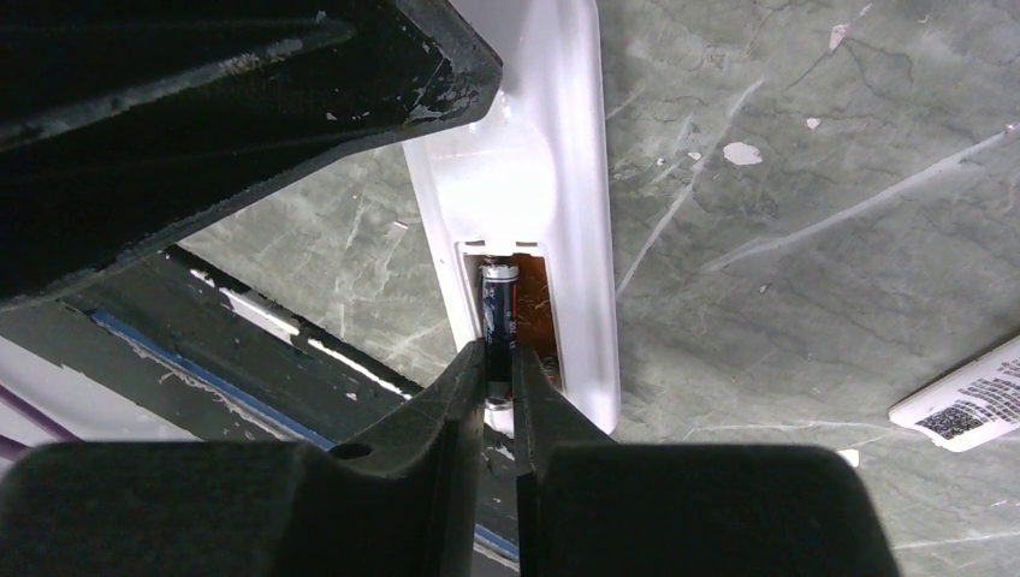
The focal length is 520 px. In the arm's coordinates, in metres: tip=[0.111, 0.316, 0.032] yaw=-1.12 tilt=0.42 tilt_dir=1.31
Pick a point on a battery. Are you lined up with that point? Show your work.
Battery: at (497, 291)
Where the gripper would land: (522, 310)
Error right in the image: about 0.000 m
Error up in the image: about 0.023 m
Image right, in the arm's axes = (cos(yaw), sin(yaw)) = (cos(-1.12), sin(-1.12)) = (0.436, -0.900)
Image up, in the arm's axes = (-sin(yaw), cos(yaw)) = (0.900, 0.436)
Move = error right * image right + error up * image up = 0.000 * (0.436, -0.900) + 0.023 * (0.900, 0.436) = (0.021, 0.010) m
New position = tip + move = (0.111, 0.316) + (0.021, 0.010) = (0.132, 0.326) m
Distance to move = sqrt(0.021^2 + 0.010^2) = 0.023 m
Lined up (within 0.02 m)? 0.023 >= 0.02, so no
